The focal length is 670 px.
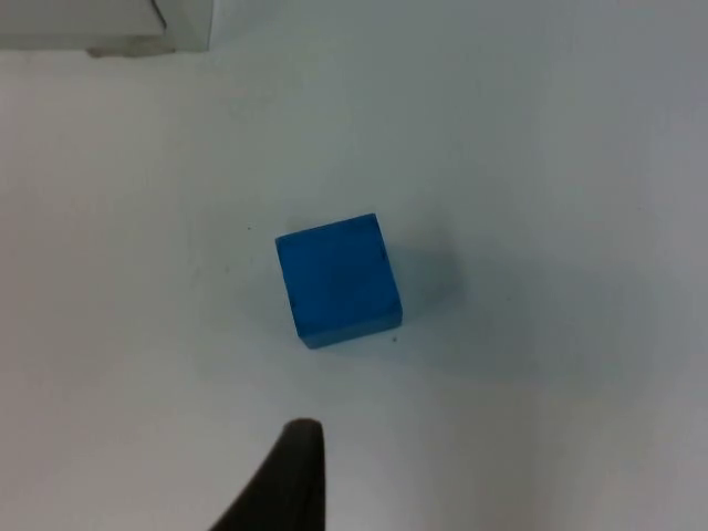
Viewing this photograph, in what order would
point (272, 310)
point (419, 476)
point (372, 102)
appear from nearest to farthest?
point (419, 476) < point (272, 310) < point (372, 102)

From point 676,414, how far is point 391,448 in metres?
0.139

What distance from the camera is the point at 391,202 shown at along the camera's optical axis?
36.4cm

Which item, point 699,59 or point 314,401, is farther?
point 699,59

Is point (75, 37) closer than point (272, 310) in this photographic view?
No

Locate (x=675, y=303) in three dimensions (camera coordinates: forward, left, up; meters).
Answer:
(0.342, -0.162, -0.009)

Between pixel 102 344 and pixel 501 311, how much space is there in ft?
0.683

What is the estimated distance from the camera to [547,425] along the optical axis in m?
0.332

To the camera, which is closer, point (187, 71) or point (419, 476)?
point (419, 476)

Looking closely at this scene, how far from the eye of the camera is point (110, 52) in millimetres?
394

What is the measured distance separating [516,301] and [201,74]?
218 millimetres

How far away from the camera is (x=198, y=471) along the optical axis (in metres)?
0.336

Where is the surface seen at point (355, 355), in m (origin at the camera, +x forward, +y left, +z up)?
(0.345, -0.002, -0.036)

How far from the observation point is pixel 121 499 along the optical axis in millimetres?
335

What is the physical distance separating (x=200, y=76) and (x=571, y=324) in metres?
0.246

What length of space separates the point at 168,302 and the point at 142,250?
3.3 centimetres

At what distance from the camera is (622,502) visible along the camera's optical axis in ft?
1.055

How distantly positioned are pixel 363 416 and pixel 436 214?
114 millimetres

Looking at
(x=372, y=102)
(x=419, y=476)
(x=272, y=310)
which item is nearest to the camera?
(x=419, y=476)

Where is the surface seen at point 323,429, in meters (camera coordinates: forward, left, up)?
(0.338, 0.015, -0.073)

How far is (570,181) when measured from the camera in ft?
1.182

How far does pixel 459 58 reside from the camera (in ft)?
1.252

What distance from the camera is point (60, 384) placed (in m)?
0.351
